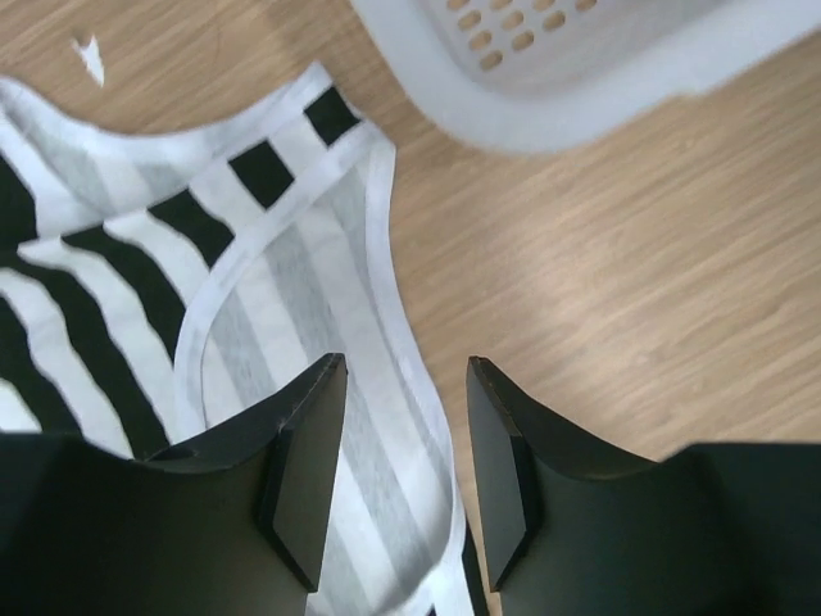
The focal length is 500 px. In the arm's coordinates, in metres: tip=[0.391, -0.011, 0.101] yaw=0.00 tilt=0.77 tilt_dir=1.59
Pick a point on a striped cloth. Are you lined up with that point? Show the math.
Striped cloth: at (184, 268)
Going straight down, the gripper lands at: (408, 324)
Offset right in the image ≈ -0.105 m
Offset up in the image ≈ 0.025 m
Image right, in the arm's axes = (cos(yaw), sin(yaw)) = (cos(0.00), sin(0.00)) = (1.000, 0.000)
Image up, in the arm's axes = (-sin(yaw), cos(yaw)) = (0.000, 1.000)
Move = offset right * image right + offset up * image up = -0.105 * (1.000, 0.000) + 0.025 * (0.000, 1.000) = (-0.105, 0.025) m
New position = tip + move = (0.391, -0.011) + (-0.105, 0.025) = (0.286, 0.014) m
Distance to move = sqrt((-0.105)^2 + 0.025^2) = 0.108 m
Lined up (within 0.02 m)? 0.108 >= 0.02, so no
